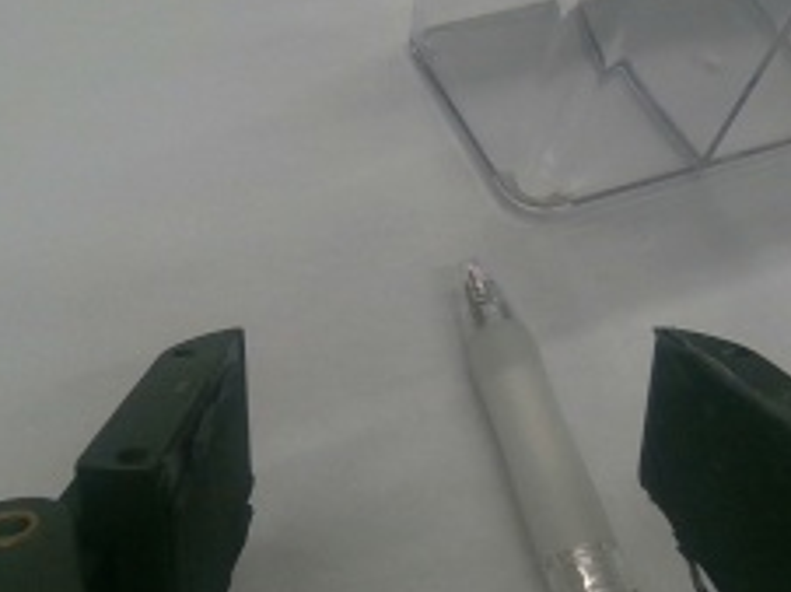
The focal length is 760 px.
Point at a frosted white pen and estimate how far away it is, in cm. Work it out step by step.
Location: (558, 516)
Edge pixels: (529, 551), (608, 523)
Apparent size = sqrt((608 - 529)^2 + (551 - 523)^2) = 84 px
Real size ≈ 1.2 cm
Distance = focal length * real size / apparent size = 760 * 1.2 / 84 = 10.9 cm
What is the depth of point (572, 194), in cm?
15.0
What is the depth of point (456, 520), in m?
0.12
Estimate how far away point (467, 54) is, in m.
0.17
